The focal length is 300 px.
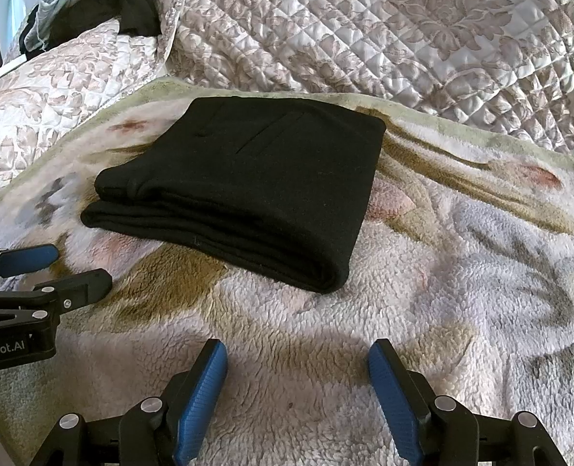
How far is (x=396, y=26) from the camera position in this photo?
1.101 ft

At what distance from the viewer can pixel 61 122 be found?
0.33 metres

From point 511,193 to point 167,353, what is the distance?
10.94 inches

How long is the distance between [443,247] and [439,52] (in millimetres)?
335

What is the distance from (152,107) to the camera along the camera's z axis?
1.298ft

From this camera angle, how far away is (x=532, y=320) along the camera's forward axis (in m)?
0.11

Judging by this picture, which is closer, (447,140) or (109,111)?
(447,140)

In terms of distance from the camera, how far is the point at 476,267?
0.466 feet

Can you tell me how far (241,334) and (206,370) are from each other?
35 millimetres

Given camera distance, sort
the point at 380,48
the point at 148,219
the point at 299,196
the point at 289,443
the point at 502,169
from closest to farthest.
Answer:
the point at 289,443 < the point at 299,196 < the point at 148,219 < the point at 502,169 < the point at 380,48

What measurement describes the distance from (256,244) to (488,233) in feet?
0.48

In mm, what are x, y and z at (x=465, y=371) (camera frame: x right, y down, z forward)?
(75, 55, 98)

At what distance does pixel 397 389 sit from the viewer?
2.99 inches

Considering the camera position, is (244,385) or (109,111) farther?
(109,111)

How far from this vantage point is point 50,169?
0.914 feet

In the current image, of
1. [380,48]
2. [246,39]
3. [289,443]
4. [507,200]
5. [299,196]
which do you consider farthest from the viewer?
[246,39]

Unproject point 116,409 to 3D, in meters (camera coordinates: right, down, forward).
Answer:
(-0.072, 0.070, 0.093)

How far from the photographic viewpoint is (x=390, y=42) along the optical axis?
35.0 centimetres

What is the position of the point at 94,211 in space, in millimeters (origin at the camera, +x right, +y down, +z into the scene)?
(-148, -21, 195)

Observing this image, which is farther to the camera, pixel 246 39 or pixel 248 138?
pixel 246 39

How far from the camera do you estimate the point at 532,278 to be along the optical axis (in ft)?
0.43

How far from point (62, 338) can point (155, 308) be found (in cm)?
6.1
